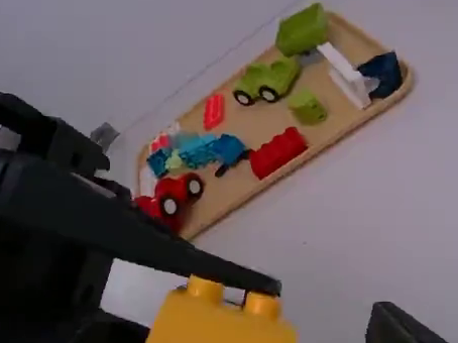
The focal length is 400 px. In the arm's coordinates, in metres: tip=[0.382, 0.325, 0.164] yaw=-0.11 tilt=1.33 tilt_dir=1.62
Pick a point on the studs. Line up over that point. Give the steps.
Studs: at (262, 305)
Where the gripper would land: (239, 326)
Offset right in the picture ≈ 0.006 m
Offset up in the picture ≈ 0.005 m
Picture right, in the arm's axes = (cos(yaw), sin(yaw)) = (cos(-0.11), sin(-0.11)) = (0.994, -0.110)
Picture up, in the arm's axes = (-sin(yaw), cos(yaw)) = (0.110, 0.994)
Move = offset right × picture right + offset up × picture up = 0.006 × (0.994, -0.110) + 0.005 × (0.110, 0.994) = (0.007, 0.004) m
New position = tip + move = (0.382, 0.325) + (0.007, 0.004) = (0.389, 0.329) m
Length of the move = √(0.007² + 0.004²) = 0.008 m
Lined up before moving (within 0.02 m)? 0.008 < 0.02, so yes
